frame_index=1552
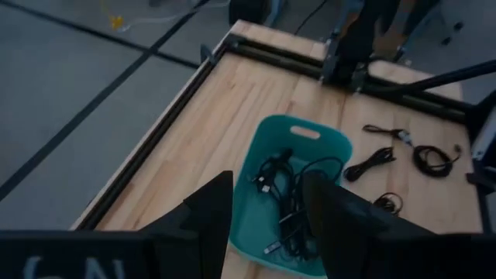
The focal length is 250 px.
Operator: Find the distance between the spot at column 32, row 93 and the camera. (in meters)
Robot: 1.84
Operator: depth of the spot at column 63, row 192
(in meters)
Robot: 1.44
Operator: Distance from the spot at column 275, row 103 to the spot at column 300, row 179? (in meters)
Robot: 0.24
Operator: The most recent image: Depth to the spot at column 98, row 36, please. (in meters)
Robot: 2.27
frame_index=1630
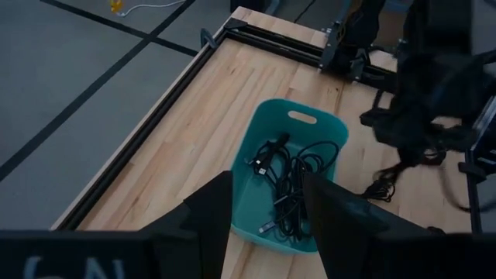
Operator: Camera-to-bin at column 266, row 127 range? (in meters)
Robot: 0.57
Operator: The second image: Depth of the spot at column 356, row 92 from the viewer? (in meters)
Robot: 0.73
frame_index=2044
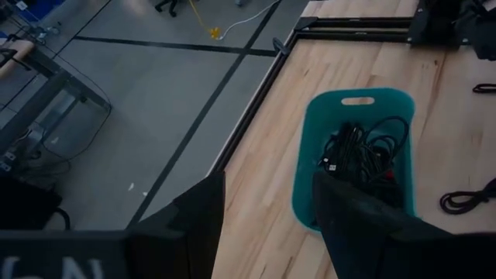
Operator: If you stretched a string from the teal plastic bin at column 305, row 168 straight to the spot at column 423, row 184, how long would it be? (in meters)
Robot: 0.22
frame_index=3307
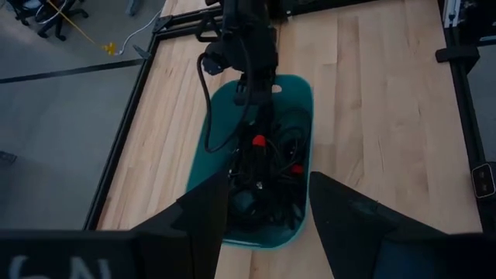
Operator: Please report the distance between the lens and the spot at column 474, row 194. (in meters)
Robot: 0.37
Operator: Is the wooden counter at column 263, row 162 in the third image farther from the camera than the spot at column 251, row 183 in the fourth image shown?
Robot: yes
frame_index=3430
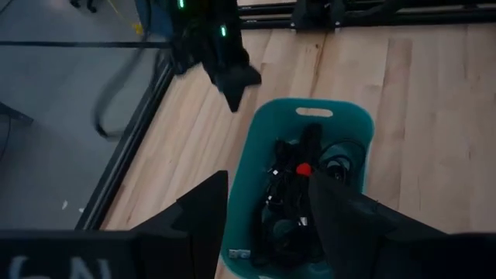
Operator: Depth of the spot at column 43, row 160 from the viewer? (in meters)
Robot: 2.07
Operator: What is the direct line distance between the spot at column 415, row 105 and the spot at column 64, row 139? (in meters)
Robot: 2.49
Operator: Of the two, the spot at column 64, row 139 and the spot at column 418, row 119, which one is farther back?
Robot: spot at column 64, row 139
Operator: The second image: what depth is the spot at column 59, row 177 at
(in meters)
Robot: 1.44
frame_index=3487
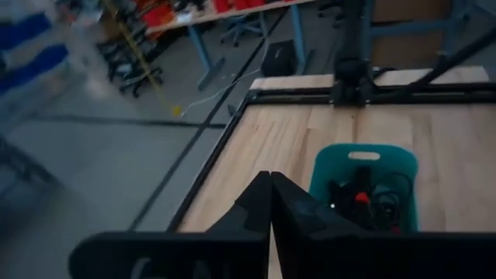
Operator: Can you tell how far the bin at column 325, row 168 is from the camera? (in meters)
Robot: 0.56
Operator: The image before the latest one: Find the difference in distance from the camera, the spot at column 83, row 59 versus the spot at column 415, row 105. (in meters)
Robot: 2.08
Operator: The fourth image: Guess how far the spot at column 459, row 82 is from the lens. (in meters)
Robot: 0.44
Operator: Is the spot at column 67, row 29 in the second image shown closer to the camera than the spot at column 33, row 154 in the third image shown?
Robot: yes
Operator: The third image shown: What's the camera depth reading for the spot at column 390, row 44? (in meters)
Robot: 0.66
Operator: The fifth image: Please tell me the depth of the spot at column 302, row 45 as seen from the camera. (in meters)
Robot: 0.62
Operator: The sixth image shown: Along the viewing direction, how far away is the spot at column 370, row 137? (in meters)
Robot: 0.69
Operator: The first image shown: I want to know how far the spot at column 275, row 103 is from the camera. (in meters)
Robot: 0.70
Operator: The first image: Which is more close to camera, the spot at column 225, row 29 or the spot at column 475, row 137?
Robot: spot at column 475, row 137
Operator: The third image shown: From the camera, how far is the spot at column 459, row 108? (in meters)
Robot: 0.51
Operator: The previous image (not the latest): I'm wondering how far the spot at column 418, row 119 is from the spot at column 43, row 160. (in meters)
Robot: 2.61
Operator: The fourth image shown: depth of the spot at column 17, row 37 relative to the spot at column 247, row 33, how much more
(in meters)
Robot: 3.06
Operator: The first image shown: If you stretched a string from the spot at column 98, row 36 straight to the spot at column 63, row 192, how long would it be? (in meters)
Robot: 1.54
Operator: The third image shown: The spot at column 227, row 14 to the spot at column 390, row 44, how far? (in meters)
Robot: 2.51
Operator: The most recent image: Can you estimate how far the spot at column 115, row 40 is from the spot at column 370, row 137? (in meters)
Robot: 3.68
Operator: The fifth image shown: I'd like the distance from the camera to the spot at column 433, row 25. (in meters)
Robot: 0.54
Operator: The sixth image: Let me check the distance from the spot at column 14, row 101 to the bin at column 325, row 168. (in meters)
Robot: 4.72
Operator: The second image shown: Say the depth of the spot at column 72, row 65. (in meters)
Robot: 1.92
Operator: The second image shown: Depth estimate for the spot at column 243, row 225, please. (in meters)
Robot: 0.49
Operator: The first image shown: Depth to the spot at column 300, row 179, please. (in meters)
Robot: 0.55
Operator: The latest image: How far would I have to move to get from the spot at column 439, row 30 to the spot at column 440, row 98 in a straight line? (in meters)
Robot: 1.86
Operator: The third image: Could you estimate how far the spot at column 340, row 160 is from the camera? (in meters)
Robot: 0.52
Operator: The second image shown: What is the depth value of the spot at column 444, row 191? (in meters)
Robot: 0.58
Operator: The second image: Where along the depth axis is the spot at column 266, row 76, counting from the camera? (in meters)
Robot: 0.73
